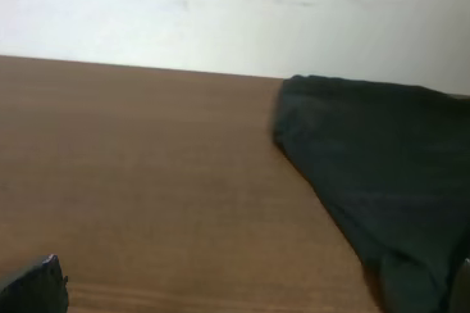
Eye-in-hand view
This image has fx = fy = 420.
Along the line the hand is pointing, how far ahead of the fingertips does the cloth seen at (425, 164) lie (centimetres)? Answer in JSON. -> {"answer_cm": 31.3}
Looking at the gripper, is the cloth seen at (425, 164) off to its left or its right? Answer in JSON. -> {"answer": "right"}
